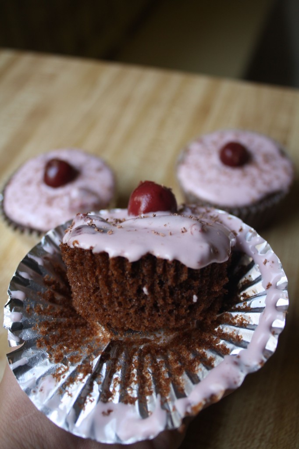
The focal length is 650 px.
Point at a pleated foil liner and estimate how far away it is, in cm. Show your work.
Pixel: (136, 360)
Opposite edges: (11, 367), (282, 324)
Span in pixels = √((282 - 11)² + (367 - 324)²) = 274 px
True span ≈ 10.9 cm
Depth = focal length × true span / span in pixels = 650 × 10.9 / 274 = 25.9 cm
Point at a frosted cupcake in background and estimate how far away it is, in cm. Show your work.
Pixel: (236, 174)
Opposite edges: (178, 161), (290, 187)
Span in pixels = √((290 - 178)² + (187 - 161)²) = 115 px
True span ≈ 6.9 cm
Depth = focal length × true span / span in pixels = 650 × 6.9 / 115 = 39.0 cm
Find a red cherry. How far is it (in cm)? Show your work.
Pixel: (151, 199)
Opposite edges: (129, 201), (175, 197)
Span in pixels = √((175 - 129)² + (201 - 197)²) = 46 px
True span ≈ 1.9 cm
Depth = focal length × true span / span in pixels = 650 × 1.9 / 46 = 26.8 cm
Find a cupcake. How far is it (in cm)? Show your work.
Pixel: (147, 263)
Opposite edges: (66, 265), (229, 262)
Span in pixels = √((229 - 66)² + (265 - 262)²) = 163 px
True span ≈ 6.3 cm
Depth = focal length × true span / span in pixels = 650 × 6.3 / 163 = 25.1 cm
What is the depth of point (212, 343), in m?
0.263
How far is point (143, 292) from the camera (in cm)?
25.5
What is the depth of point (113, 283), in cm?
25.3
